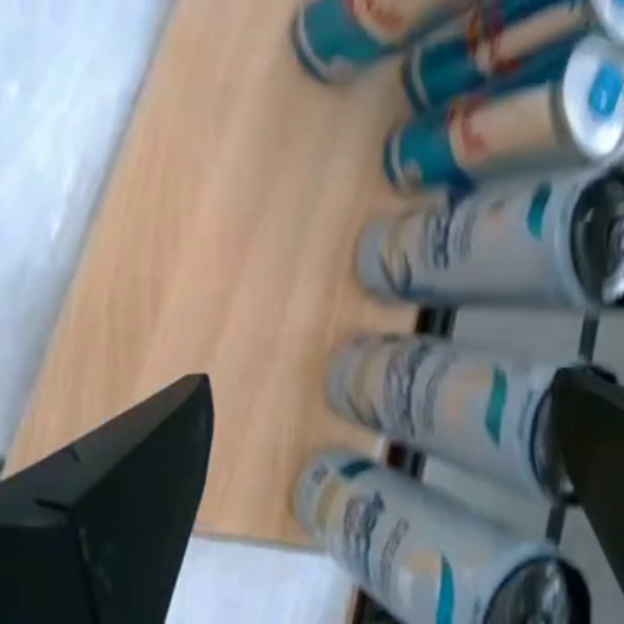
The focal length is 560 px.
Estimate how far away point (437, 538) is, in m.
0.227
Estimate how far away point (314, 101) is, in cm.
32.4
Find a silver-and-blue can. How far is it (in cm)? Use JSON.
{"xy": [349, 33], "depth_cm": 27.5}
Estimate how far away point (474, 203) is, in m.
0.256
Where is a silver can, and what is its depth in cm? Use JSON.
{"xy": [550, 243], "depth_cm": 21.1}
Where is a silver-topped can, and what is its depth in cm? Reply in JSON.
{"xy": [545, 123], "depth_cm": 24.1}
